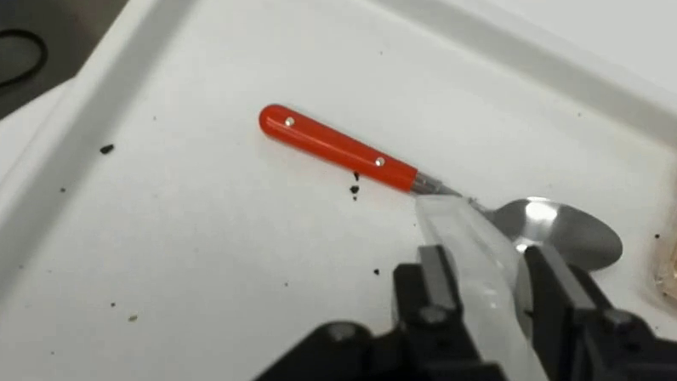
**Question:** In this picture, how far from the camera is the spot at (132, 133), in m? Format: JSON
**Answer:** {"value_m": 0.318}

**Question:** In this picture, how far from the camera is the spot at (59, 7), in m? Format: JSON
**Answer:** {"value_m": 1.106}

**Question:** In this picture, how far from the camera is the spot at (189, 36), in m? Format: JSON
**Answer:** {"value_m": 0.335}

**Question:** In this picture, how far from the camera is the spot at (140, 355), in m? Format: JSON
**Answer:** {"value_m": 0.290}

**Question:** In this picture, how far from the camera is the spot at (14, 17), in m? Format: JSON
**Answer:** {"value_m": 1.095}

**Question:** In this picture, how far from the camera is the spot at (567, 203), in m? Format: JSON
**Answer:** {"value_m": 0.329}

